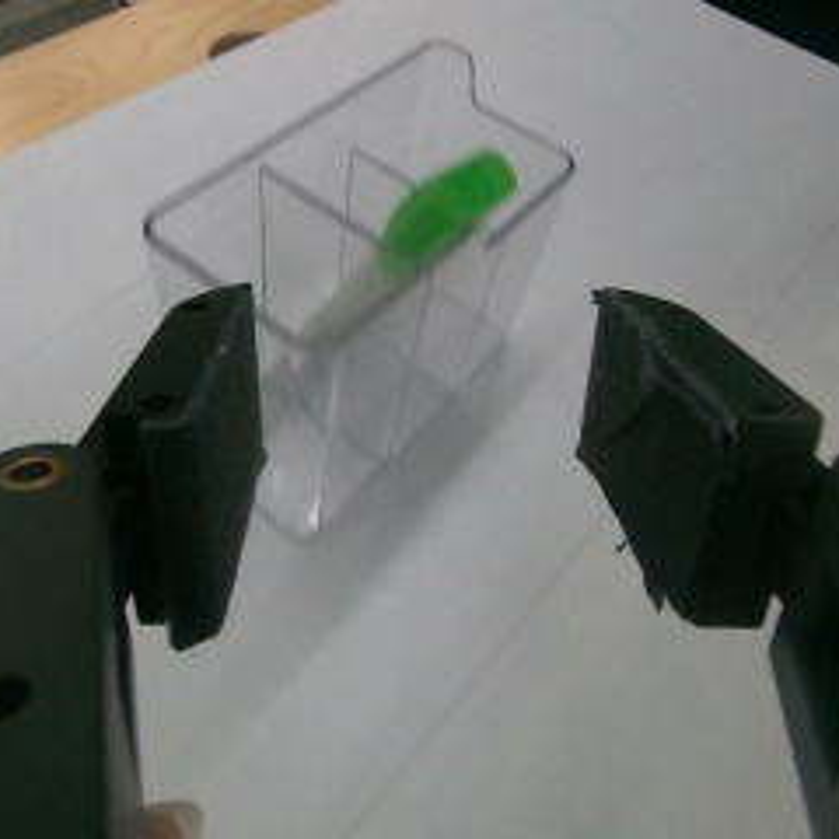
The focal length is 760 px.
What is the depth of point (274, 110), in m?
0.38
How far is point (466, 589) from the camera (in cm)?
24.7
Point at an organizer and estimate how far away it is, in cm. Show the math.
Location: (274, 225)
Edge pixels: (245, 155), (463, 383)
Size in pixels = √((463 − 245)² + (383 − 155)²) = 315 px
Physical size ≈ 10.9 cm
Distance from the camera = focal length × physical size ÷ size in pixels = 760 × 10.9 ÷ 315 = 26.3 cm
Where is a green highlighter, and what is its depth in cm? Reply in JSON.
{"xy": [452, 201], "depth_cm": 23.8}
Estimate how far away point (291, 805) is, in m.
0.21
